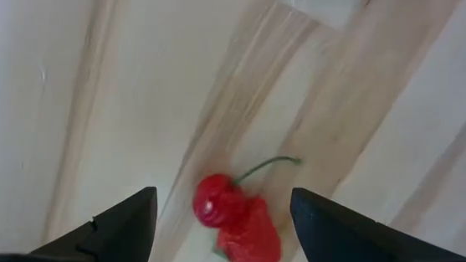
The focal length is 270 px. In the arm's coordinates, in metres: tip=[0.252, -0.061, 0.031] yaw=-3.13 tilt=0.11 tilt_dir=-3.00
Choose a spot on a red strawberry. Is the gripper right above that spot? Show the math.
Red strawberry: at (253, 237)
Going straight down, the gripper lands at: (215, 173)
Error right in the image ≈ 0.017 m
Error up in the image ≈ -0.027 m
Image right, in the arm's axes = (cos(yaw), sin(yaw)) = (cos(-3.13), sin(-3.13)) = (-1.000, -0.012)
Image up, in the arm's axes = (-sin(yaw), cos(yaw)) = (0.012, -1.000)
Move = error right · image right + error up · image up = 0.017 · (-1.000, -0.012) + (-0.027) · (0.012, -1.000) = (-0.017, 0.027) m
New position = tip + move = (0.252, -0.061) + (-0.017, 0.027) = (0.235, -0.034) m
Distance to move = √((-0.017)² + 0.027²) = 0.032 m
Lined up (within 0.02 m)? 0.032 ≥ 0.02, so no
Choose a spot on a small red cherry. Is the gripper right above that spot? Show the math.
Small red cherry: at (215, 199)
Going straight down, the gripper lands at: (215, 173)
Error right in the image ≈ -0.001 m
Error up in the image ≈ -0.010 m
Image right, in the arm's axes = (cos(yaw), sin(yaw)) = (cos(-3.13), sin(-3.13)) = (-1.000, -0.012)
Image up, in the arm's axes = (-sin(yaw), cos(yaw)) = (0.012, -1.000)
Move = error right · image right + error up · image up = -0.001 · (-1.000, -0.012) + (-0.010) · (0.012, -1.000) = (0.001, 0.010) m
New position = tip + move = (0.252, -0.061) + (0.001, 0.010) = (0.253, -0.051) m
Distance to move = √(0.001² + 0.010²) = 0.010 m
Lined up (within 0.02 m)? 0.010 < 0.02, so yes
